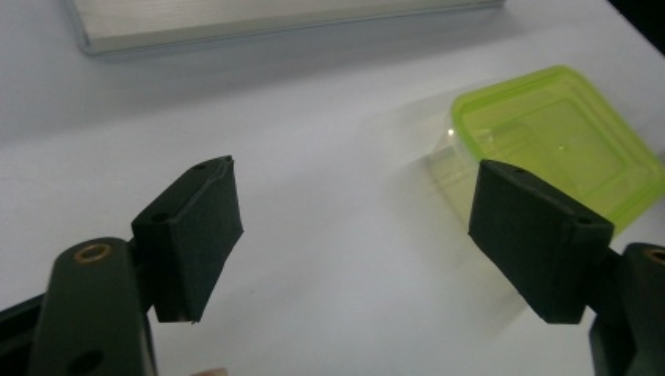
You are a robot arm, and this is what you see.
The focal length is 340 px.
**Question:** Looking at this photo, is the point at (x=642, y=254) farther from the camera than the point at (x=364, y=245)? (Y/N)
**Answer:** N

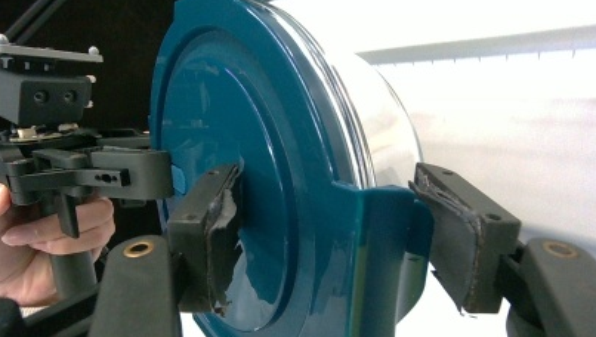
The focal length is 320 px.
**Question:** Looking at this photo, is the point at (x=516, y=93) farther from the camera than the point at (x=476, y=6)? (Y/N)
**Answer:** N

